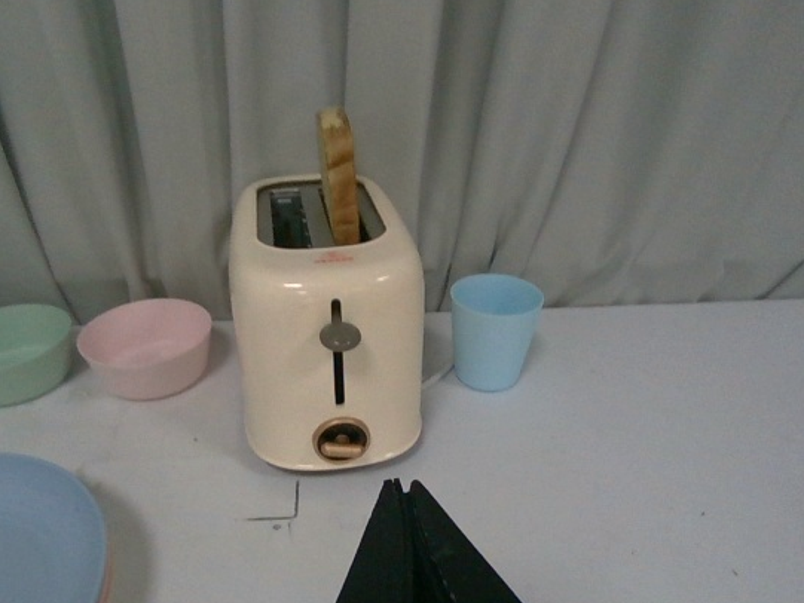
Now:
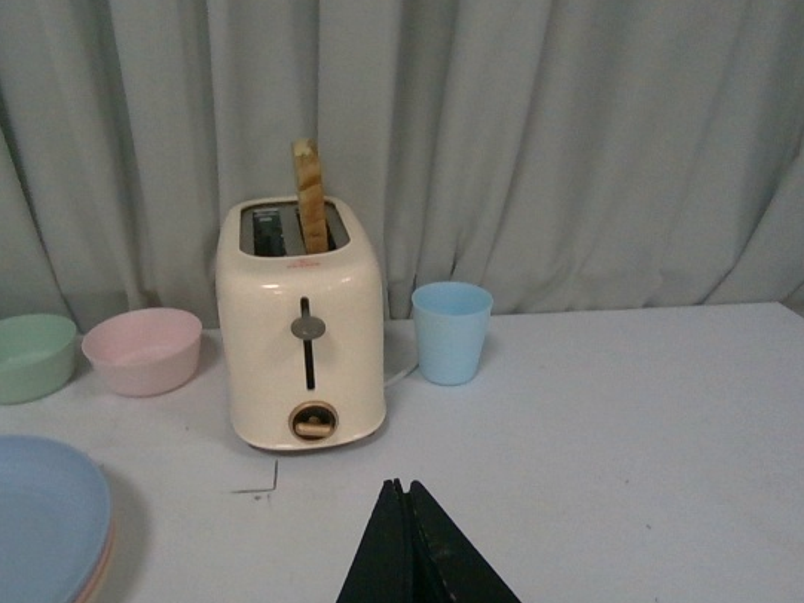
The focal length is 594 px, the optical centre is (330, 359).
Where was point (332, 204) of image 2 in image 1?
[362, 185]
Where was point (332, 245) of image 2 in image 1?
[364, 235]
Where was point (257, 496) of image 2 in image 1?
[276, 525]
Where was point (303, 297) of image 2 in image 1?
[334, 300]
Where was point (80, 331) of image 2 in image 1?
[77, 322]
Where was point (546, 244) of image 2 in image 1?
[598, 231]
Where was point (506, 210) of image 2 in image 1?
[556, 192]
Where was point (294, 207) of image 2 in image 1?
[318, 187]
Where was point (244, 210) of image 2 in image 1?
[260, 190]
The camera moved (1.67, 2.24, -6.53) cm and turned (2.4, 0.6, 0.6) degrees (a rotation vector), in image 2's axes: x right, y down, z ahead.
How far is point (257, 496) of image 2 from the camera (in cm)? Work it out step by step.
In image 1: (276, 525)
Lens distortion: small
With the camera's turn undone = (276, 525) rotated by (-2.4, -0.6, -0.6) degrees = (271, 553)
Shift in y = 553 − 496 = 57 px
Pixels from centre = 553 − 359 = 194 px
Depth = (focal length × move down − pixels from centre × move ahead) ÷ shift = (594 × 2.24 − 194 × (-6.53)) ÷ 57 = (1330.56 − (-1266.82)) ÷ 57 = 2597.38 ÷ 57 = 45.6 cm
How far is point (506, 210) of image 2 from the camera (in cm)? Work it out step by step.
In image 1: (556, 192)
Lens distortion: small
With the camera's turn undone = (556, 192) rotated by (-2.4, -0.6, -0.6) degrees = (545, 217)
Shift in x = 545 − 506 = 39 px
Pixels from centre = 545 − 330 = 215 px
Depth = (focal length × move right − pixels from centre × move ahead) ÷ shift = (594 × 1.67 − 215 × (-6.53)) ÷ 39 = (991.98 − (-1403.95)) ÷ 39 = 2395.93 ÷ 39 = 61.4 cm
